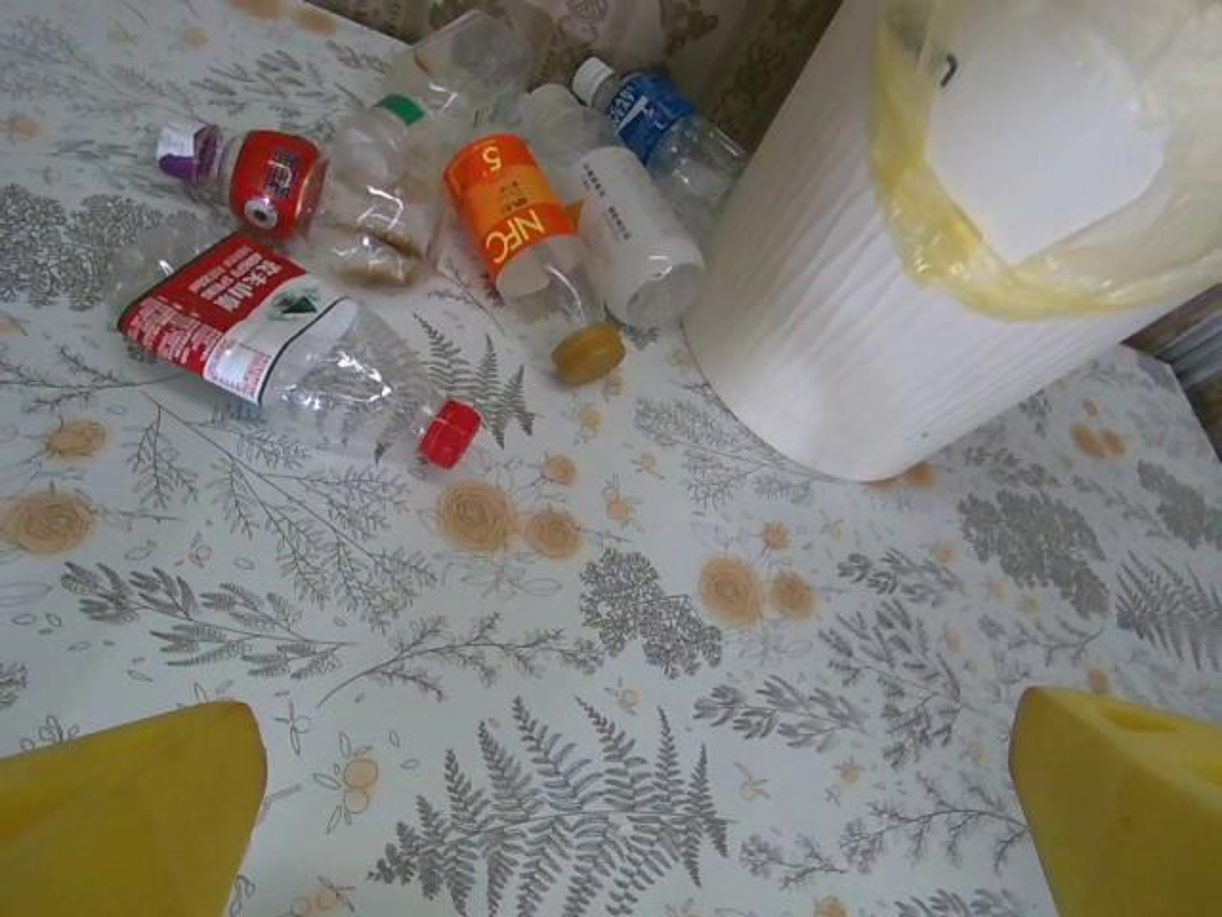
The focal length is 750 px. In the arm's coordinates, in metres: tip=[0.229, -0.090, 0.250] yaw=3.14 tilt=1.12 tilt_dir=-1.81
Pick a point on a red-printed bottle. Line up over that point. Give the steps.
Red-printed bottle: at (222, 306)
Spot straight below the gripper: (358, 895)
Offset right in the picture ≈ -0.107 m
Offset up in the picture ≈ 0.223 m
Picture right, in the arm's axes = (cos(yaw), sin(yaw)) = (cos(3.14), sin(3.14)) = (-1.000, 0.002)
Picture up, in the arm's axes = (-sin(yaw), cos(yaw)) = (-0.002, -1.000)
Move = offset right × picture right + offset up × picture up = -0.107 × (-1.000, 0.002) + 0.223 × (-0.002, -1.000) = (0.107, -0.223) m
Target = tip + move = (0.229, -0.090) + (0.107, -0.223) = (0.336, -0.313) m
Length of the move = √(0.107² + (-0.223)²) = 0.247 m
Lined up before the move (within 0.02 m)? 0.247 ≥ 0.02, so no
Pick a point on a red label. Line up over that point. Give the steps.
Red label: at (277, 170)
Spot straight below the gripper: (358, 895)
Offset right in the picture ≈ -0.105 m
Offset up in the picture ≈ 0.312 m
Picture right, in the arm's axes = (cos(yaw), sin(yaw)) = (cos(3.14), sin(3.14)) = (-1.000, 0.002)
Picture up, in the arm's axes = (-sin(yaw), cos(yaw)) = (-0.002, -1.000)
Move = offset right × picture right + offset up × picture up = -0.105 × (-1.000, 0.002) + 0.312 × (-0.002, -1.000) = (0.104, -0.312) m
Target = tip + move = (0.229, -0.090) + (0.104, -0.312) = (0.333, -0.402) m
Length of the move = √(0.104² + (-0.312)²) = 0.329 m
Lined up before the move (within 0.02 m)? 0.329 ≥ 0.02, so no
